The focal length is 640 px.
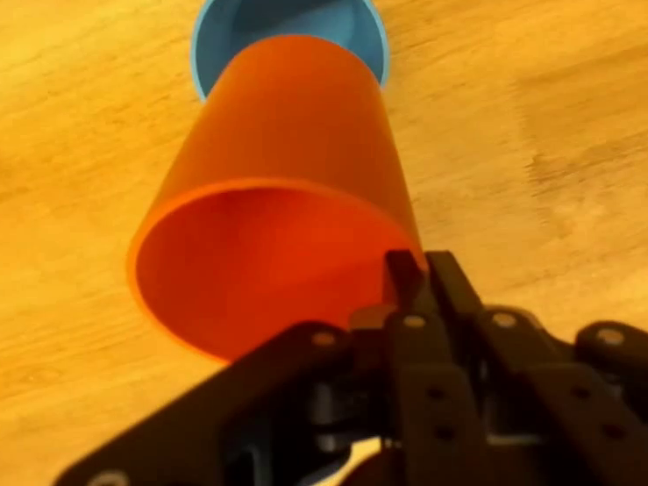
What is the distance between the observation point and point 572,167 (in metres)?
0.36

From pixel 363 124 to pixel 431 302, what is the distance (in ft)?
0.22

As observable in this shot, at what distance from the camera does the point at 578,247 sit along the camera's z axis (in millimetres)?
384

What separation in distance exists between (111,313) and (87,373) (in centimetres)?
5.9

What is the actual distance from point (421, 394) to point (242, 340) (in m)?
0.10

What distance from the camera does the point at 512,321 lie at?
129 mm

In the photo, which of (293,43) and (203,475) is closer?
(203,475)

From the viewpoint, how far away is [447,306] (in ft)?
0.47

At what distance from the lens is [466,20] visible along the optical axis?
31.8 centimetres

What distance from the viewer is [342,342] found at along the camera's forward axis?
0.393ft

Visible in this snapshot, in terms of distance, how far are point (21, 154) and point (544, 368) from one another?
34.0 centimetres

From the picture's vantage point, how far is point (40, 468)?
50.4 centimetres

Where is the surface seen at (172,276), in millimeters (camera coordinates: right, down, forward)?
(-44, 10, 185)

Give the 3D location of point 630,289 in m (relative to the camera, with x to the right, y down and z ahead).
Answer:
(0.187, 0.029, 0.398)

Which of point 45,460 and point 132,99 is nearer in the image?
point 132,99

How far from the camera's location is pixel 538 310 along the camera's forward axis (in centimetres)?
40.8

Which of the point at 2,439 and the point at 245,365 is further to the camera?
the point at 2,439

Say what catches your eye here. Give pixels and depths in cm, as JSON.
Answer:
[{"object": "orange cup", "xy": [298, 115], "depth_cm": 17.4}]
